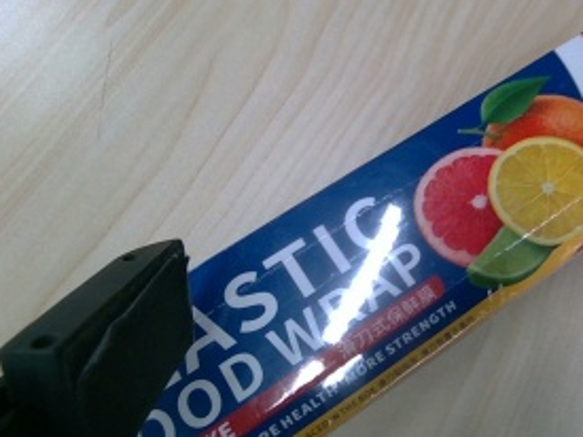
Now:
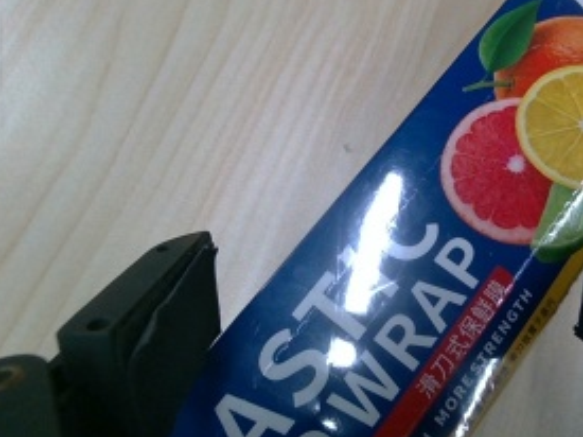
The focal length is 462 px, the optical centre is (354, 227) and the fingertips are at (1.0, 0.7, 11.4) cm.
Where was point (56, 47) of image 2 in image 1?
[154, 76]
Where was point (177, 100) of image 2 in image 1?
[253, 140]
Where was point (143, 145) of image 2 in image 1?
[217, 175]
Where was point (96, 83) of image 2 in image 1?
[184, 114]
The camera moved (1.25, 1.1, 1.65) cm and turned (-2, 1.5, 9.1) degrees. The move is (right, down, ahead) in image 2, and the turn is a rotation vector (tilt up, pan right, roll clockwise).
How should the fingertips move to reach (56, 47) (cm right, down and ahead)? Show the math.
Same point in image 1: (154, 76)
Lens distortion: small
Without the rotation = (154, 76) rotated by (2, -1.5, -9.1) degrees = (114, 91)
Parallax in x = 114 - 56 = 58 px
Pixels from centre = 114 - 354 = -240 px
Depth = (focal length · move right - pixels from centre · move ahead) / parallax = (462 · 1.25 - (-240) · 1.65) / 58 = (577.5 - (-396)) / 58 = 973.5 / 58 = 16.8 cm
Right of the camera ≈ -11.0 cm
Down from the camera ≈ -6.6 cm
From the fingertips = (right, down, depth) - fingertips = (-11.0, -6.6, 16.8) - (1.0, 0.7, 11.4) = (-12.0, -7.3, 5.4) cm
Between the fingers? no
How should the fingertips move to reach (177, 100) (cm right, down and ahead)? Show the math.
Same point in image 1: (253, 140)
Lens distortion: small
Without the rotation = (253, 140) rotated by (2, -1.5, -9.1) degrees = (226, 141)
Parallax in x = 226 - 177 = 49 px
Pixels from centre = 226 - 354 = -128 px
Depth = (focal length · move right - pixels from centre · move ahead) / parallax = (462 · 1.25 - (-128) · 1.65) / 49 = (577.5 - (-211.2)) / 49 = 788.7 / 49 = 16.1 cm
Right of the camera = (x - centre x) · depth / focal length = (177 - 354) · 16.1 / 462 = -6.2 cm
Down from the camera = (y - centre y) · depth / focal length = (100 - 227) · 16.1 / 462 = -4.4 cm
From the fingertips = (right, down, depth) - fingertips = (-6.2, -4.4, 16.1) - (1.0, 0.7, 11.4) = (-7.2, -5.1, 4.7) cm
Between the fingers? no
